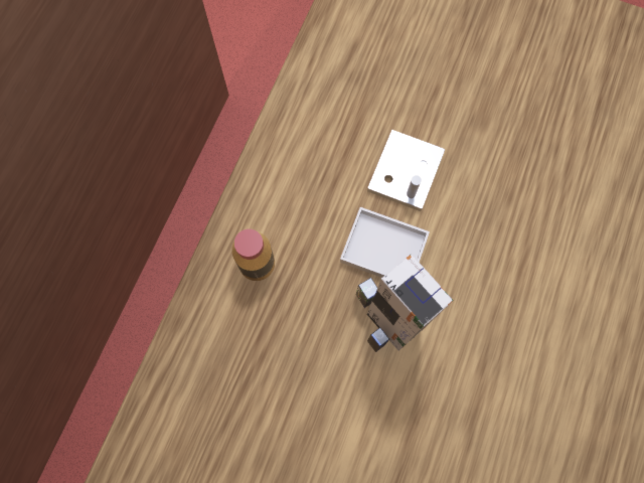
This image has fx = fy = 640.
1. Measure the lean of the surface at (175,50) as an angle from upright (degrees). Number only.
0
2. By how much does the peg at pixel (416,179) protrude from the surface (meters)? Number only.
0.045
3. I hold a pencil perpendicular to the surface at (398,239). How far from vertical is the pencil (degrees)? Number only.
0
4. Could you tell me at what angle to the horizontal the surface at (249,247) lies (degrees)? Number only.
0
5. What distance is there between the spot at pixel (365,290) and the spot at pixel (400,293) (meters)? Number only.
0.140
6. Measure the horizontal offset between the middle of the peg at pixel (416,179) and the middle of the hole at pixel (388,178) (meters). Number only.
0.033
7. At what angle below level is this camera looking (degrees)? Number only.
74
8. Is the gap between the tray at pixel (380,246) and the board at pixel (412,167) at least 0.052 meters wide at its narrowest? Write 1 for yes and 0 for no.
0
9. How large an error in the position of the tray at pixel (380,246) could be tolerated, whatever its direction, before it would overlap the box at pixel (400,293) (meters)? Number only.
0.017
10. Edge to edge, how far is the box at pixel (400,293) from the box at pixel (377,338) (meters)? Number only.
0.007
